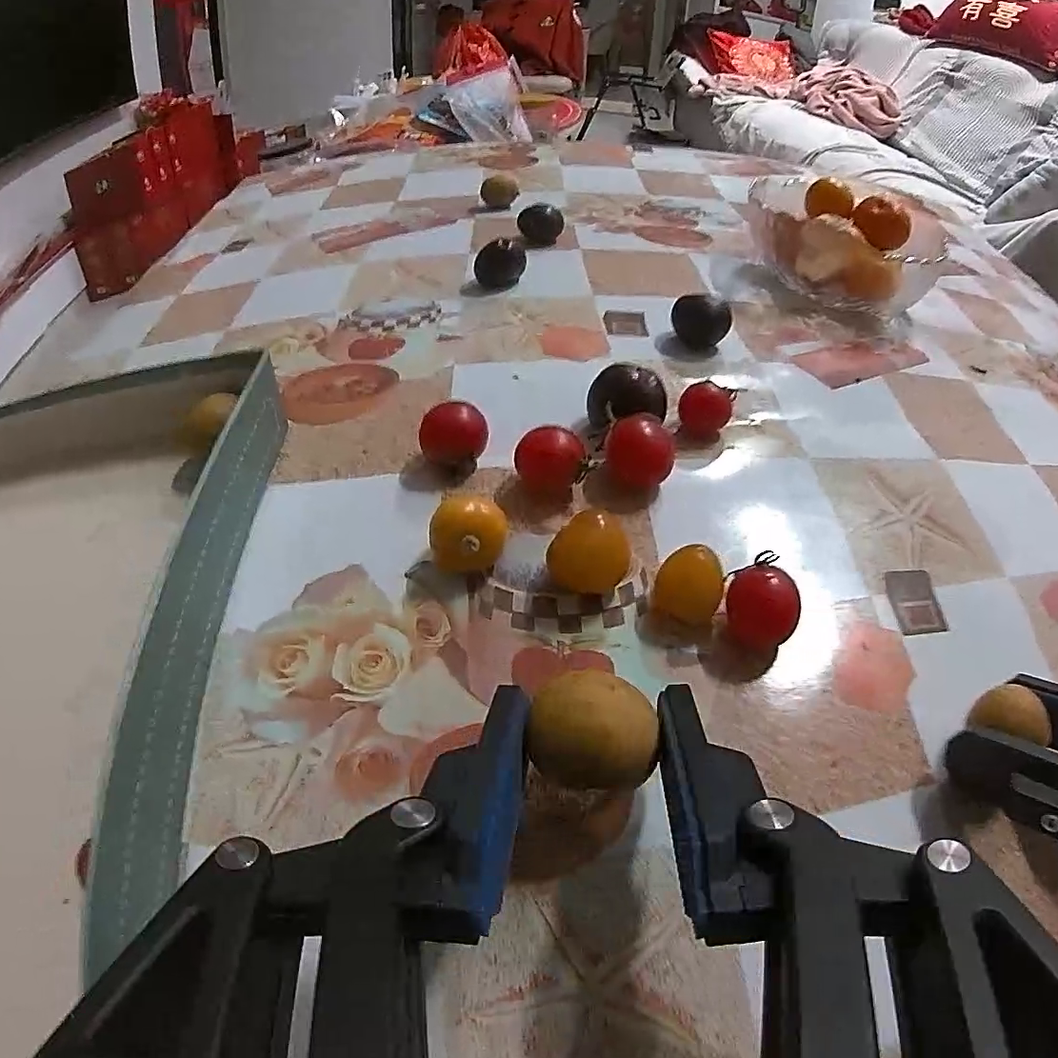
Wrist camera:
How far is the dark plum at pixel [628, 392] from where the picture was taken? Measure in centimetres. The depth is 19.0 centimetres.
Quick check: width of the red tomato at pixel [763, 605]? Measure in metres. 0.021 metres, roughly.
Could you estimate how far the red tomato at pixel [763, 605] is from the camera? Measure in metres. Somewhere near 0.145 metres.
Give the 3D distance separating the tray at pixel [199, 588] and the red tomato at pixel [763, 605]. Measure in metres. Somewhere around 0.145 metres.
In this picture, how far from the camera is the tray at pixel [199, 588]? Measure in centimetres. Estimated at 12.5 centimetres.
